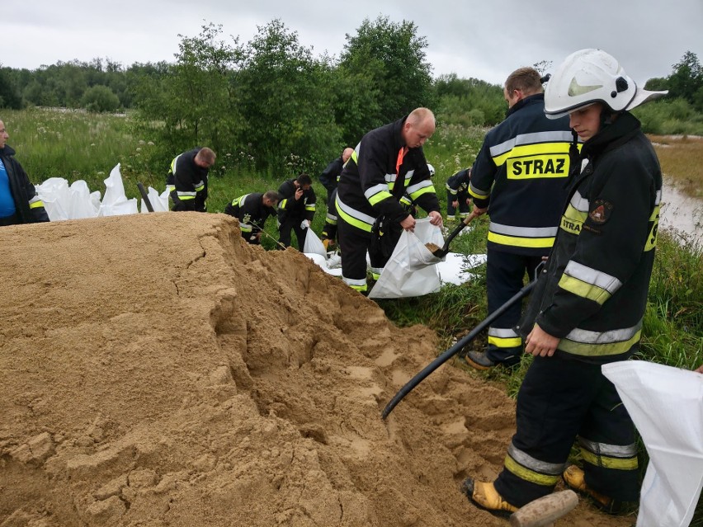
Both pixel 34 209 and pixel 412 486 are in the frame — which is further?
pixel 34 209

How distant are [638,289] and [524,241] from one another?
1381mm

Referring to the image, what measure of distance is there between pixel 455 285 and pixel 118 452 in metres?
3.66

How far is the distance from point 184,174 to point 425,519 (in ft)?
20.0

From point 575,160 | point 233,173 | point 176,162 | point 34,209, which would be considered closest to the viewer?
point 575,160

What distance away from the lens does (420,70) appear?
1952 centimetres

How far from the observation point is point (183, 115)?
10.4 metres

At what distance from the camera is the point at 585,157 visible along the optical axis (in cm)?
220

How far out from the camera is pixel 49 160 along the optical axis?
31.6ft

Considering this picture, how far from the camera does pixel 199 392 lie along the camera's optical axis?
188cm

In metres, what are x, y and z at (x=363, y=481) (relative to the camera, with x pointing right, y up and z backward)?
(0.05, -0.89, -1.96)

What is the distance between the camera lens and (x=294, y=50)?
1159 cm

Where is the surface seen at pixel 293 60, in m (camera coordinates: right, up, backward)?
(-1.39, 4.84, -11.47)

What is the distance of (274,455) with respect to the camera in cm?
177

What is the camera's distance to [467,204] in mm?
9172

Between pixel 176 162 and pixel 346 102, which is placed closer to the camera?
pixel 176 162

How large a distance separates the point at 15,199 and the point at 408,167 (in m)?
3.83

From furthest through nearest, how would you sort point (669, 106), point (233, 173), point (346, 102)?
point (669, 106) → point (346, 102) → point (233, 173)

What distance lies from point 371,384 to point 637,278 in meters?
1.45

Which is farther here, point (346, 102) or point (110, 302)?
point (346, 102)

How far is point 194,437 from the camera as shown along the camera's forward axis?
175 centimetres

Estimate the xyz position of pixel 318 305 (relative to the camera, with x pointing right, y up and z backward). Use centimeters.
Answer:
(-24, -31, -355)

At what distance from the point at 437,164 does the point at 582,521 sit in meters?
11.6
